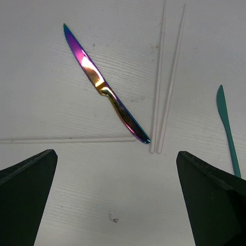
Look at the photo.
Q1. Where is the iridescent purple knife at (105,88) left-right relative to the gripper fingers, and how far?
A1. 23 mm to the left

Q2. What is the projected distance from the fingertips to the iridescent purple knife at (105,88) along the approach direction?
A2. 164 mm

